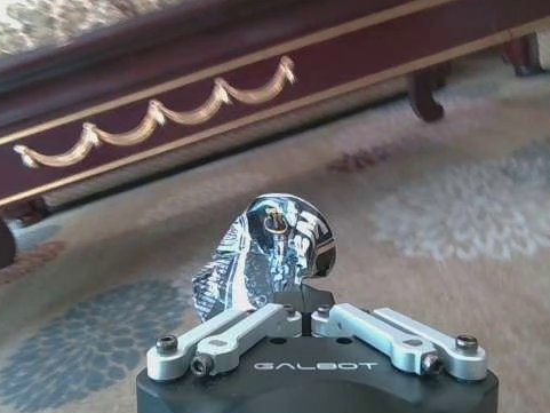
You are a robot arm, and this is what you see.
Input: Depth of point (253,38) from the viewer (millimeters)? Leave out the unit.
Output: 690
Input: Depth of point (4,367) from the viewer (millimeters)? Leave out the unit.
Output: 873
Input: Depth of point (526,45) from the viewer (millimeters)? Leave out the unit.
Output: 1641
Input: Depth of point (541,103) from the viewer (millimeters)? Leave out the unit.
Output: 1352
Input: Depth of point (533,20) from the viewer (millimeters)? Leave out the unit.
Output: 749
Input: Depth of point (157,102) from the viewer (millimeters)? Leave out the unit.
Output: 704
